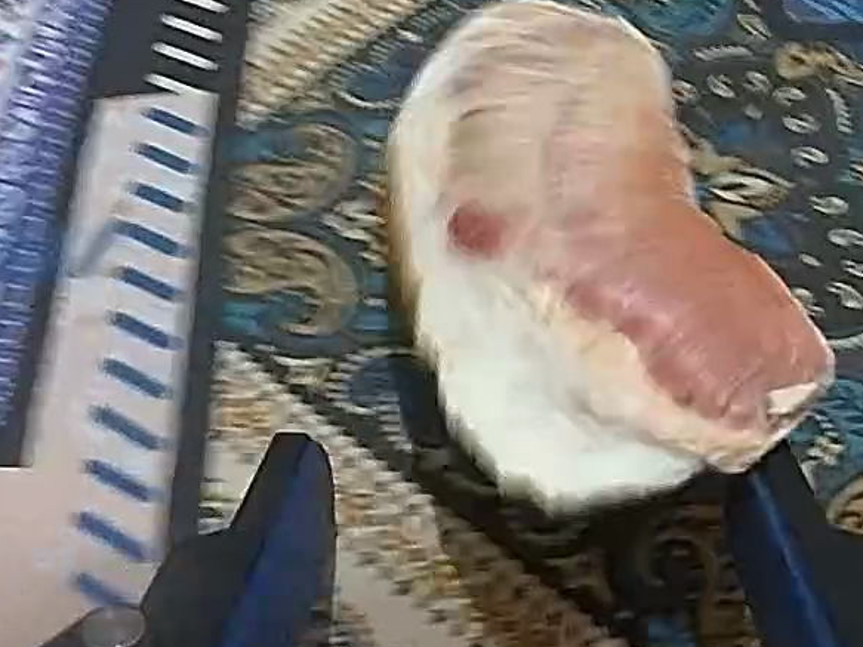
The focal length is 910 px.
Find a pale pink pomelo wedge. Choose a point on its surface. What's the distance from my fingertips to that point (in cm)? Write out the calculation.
Where the fingertips would meet: pixel (532, 461), depth ≈ 13.1 cm
Pale pink pomelo wedge: pixel (591, 247), depth ≈ 11.8 cm
Ahead = object depth - fingertip depth = 11.8 - 13.1 = -1.3 cm
Right of the fingertips ≈ 0.8 cm
Down from the fingertips ≈ -3.2 cm
Straight-line distance = √(ahead² + right² + down²) = √((-1.3)² + 0.8² + (-3.2)²) = 3.5 cm
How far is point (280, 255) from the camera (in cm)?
16.0
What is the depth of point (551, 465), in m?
0.10
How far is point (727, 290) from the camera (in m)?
0.11
